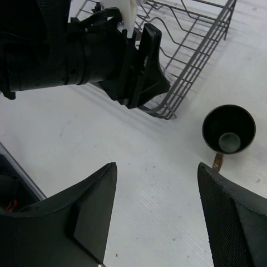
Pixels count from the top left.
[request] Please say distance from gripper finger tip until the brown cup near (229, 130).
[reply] The distance separating the brown cup near (229, 130) from the fingertips is 232 millimeters.
